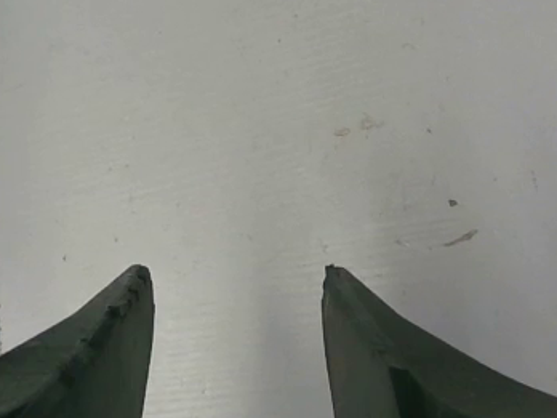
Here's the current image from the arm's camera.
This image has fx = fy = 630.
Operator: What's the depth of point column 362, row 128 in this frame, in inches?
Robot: Depth: 11.7 in.
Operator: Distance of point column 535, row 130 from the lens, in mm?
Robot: The camera is 285 mm from point column 535, row 130.
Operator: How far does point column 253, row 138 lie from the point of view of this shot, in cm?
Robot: Approximately 30.5 cm.
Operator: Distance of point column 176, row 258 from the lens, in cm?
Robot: It's 30.1 cm away.
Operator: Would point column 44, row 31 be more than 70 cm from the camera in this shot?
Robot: No.
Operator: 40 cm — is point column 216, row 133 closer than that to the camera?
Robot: Yes.
